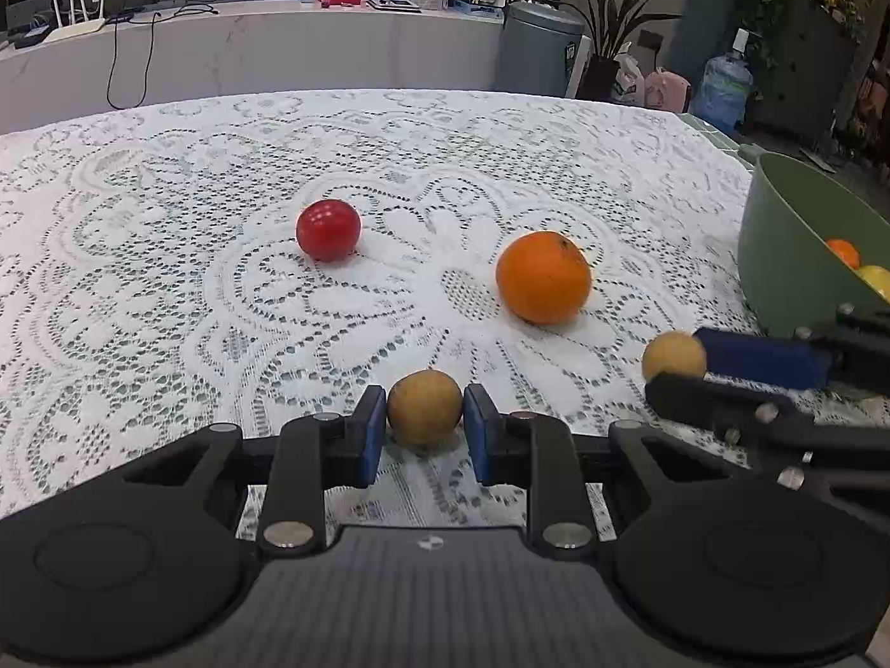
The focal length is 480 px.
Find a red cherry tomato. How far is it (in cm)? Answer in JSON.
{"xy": [330, 224], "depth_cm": 22.1}
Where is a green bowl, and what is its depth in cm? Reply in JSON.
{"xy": [793, 279], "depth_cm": 19.9}
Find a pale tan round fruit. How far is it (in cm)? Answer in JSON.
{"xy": [425, 402], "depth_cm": 14.4}
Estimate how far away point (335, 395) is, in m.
0.178
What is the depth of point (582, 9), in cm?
170.2
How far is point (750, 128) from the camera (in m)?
2.191
